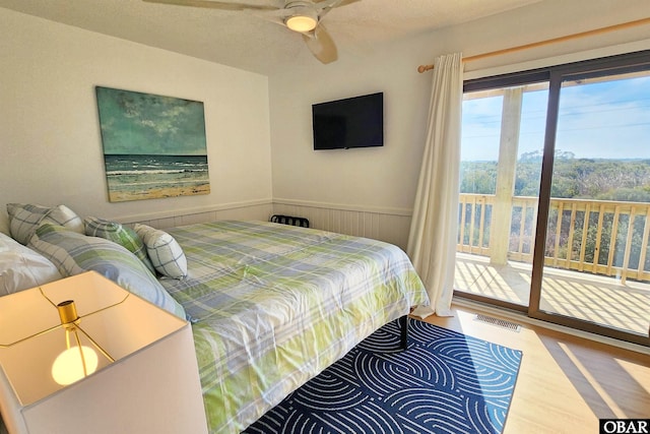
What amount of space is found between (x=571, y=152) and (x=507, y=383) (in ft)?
6.02

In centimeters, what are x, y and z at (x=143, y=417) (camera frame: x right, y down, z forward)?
(-29, 32, 50)

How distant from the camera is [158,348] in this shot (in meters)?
0.51

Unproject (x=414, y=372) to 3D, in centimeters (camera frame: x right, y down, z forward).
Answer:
(57, 98, 197)

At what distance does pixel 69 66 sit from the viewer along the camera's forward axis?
247 centimetres

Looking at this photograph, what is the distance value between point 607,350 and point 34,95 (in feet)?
14.9

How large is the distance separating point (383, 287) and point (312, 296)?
627 mm

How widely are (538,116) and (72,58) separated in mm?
4019

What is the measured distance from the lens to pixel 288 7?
175 cm

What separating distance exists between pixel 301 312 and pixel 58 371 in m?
0.90

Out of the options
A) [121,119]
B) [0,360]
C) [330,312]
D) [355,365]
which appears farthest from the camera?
[121,119]

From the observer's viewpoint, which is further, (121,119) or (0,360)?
(121,119)

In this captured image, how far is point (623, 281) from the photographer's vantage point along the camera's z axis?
2.67m

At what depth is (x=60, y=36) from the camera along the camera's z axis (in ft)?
7.92

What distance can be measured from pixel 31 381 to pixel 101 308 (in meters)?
0.24

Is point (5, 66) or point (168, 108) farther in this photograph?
point (168, 108)

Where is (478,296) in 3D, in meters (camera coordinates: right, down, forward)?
(1.43, 0.74, 2.89)

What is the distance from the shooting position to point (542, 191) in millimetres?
2439

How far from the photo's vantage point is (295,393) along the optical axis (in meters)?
1.81

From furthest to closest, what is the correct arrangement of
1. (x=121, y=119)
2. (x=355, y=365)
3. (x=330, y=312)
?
(x=121, y=119) > (x=355, y=365) > (x=330, y=312)

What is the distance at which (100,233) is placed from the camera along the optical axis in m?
1.59

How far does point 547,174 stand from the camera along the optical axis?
2395 mm

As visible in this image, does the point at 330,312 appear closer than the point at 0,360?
No
